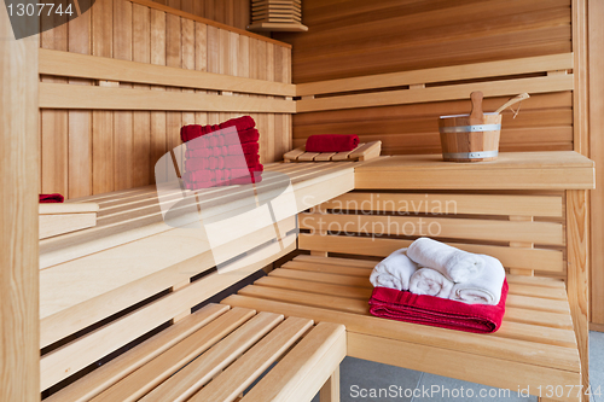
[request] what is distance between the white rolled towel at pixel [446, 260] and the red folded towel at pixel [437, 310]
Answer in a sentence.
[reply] The white rolled towel at pixel [446, 260] and the red folded towel at pixel [437, 310] are 0.7 ft apart.
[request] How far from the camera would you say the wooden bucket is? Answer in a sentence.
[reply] The z-distance from the camera to the wooden bucket is 8.0 ft.
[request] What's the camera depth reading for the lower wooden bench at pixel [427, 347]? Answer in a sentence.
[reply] The image puts the lower wooden bench at pixel [427, 347] at a depth of 6.4 ft.
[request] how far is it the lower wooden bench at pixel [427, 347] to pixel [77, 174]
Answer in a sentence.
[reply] From the lower wooden bench at pixel [427, 347] to pixel [77, 174] it is 4.3 ft.
